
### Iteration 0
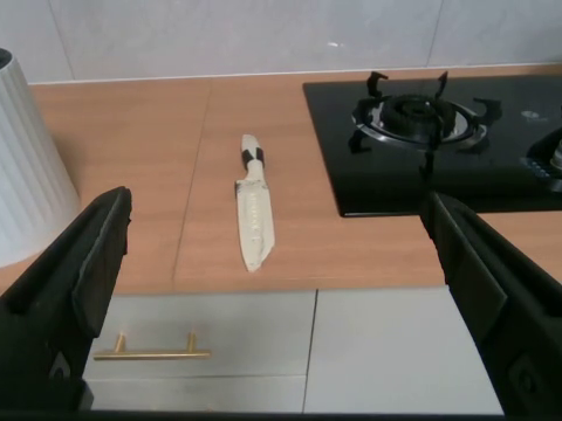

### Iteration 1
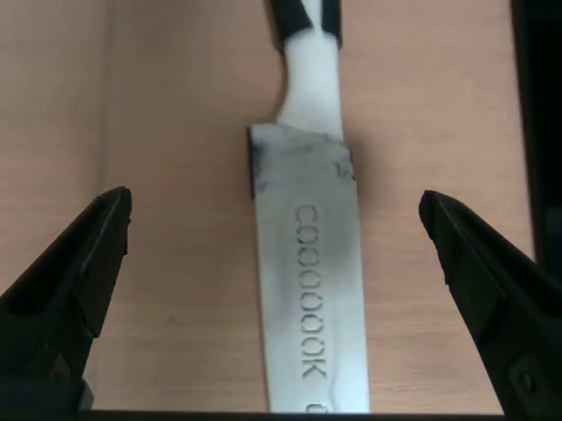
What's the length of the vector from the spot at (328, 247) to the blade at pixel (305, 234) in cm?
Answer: 1.2
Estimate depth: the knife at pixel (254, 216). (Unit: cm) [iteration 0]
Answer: 45.4
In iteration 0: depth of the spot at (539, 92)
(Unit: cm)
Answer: 77.5
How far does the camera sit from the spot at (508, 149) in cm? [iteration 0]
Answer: 60.6
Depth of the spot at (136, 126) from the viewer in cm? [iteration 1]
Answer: 18.1
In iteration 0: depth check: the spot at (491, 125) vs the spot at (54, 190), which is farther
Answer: spot at (491, 125)
